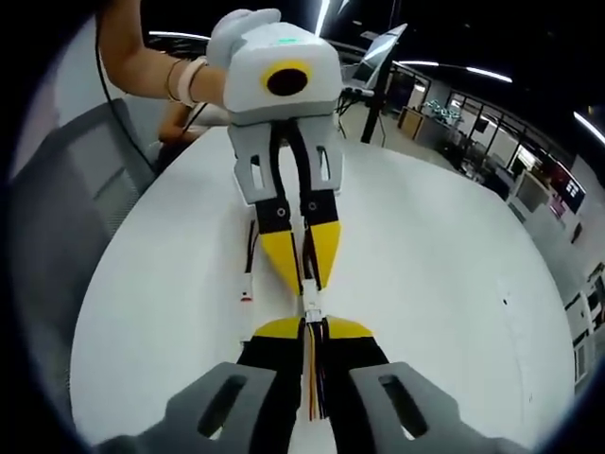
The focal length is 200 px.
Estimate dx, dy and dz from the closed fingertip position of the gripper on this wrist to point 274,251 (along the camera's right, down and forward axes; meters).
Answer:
(-0.034, -0.039, 0.003)

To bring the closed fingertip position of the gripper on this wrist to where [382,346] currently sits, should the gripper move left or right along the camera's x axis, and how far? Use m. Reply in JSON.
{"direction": "right", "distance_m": 0.055}

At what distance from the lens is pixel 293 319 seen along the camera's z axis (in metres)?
0.107

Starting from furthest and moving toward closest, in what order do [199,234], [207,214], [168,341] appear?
1. [207,214]
2. [199,234]
3. [168,341]

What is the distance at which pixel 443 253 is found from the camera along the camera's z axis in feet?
0.829

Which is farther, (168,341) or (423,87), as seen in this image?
(423,87)

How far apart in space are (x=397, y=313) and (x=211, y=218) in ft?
0.769

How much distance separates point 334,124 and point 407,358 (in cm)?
21.4

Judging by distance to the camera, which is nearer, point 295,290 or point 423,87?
point 295,290

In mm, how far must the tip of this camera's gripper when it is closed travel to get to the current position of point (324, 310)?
44

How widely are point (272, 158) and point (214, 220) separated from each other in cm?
12.9

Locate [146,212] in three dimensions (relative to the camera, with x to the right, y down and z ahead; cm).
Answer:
(-22.2, -2.0, 20.5)

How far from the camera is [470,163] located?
10.323ft

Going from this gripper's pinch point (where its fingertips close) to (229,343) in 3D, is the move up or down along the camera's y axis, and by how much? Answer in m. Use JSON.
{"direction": "down", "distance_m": 0.038}

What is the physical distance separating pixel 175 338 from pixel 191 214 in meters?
0.153

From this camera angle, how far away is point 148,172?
0.243m

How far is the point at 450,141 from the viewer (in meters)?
3.568

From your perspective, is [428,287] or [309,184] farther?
[428,287]

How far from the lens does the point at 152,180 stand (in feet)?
0.832

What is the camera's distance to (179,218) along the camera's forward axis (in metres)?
0.210

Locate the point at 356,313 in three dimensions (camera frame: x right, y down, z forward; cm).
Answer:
(4.5, 8.1, 17.0)

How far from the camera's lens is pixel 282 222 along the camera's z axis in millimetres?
130

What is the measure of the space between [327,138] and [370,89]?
42.6cm

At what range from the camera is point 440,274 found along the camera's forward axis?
0.220 metres

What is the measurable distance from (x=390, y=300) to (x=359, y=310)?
0.129 ft

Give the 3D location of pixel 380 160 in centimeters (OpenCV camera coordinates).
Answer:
(17.7, -16.6, 45.2)

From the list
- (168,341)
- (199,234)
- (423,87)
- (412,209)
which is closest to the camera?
(168,341)
